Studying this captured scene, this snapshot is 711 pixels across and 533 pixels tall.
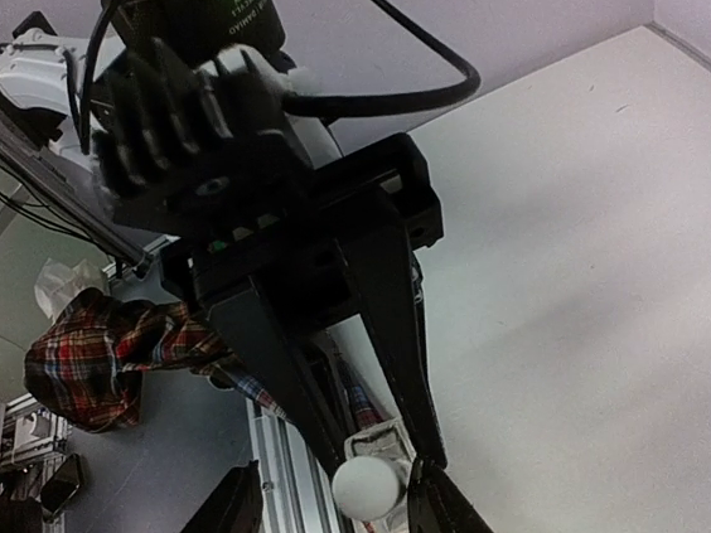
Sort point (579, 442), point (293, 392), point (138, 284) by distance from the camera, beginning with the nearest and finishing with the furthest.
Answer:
1. point (293, 392)
2. point (579, 442)
3. point (138, 284)

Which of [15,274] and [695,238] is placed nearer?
[695,238]

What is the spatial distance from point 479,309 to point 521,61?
43.1 centimetres

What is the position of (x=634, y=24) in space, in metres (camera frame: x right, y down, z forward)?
(0.505, -0.428, 0.584)

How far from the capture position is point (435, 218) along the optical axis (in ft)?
0.513

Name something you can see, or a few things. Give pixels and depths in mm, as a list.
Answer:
- cap [371, 488]: 93 mm

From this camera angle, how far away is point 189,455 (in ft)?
1.643

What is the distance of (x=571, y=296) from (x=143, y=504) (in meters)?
0.598

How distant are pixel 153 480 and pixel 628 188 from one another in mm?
716

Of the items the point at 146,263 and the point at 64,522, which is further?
the point at 146,263

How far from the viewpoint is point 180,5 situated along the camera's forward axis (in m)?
0.123

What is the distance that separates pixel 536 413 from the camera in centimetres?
37.3

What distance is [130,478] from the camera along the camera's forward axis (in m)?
0.517

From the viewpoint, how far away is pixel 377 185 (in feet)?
0.462

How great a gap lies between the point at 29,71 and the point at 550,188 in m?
0.555

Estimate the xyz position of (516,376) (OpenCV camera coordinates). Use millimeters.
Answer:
(159, 108, 400)

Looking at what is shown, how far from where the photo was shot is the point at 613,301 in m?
0.392

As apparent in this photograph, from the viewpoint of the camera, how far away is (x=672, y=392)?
1.052 ft
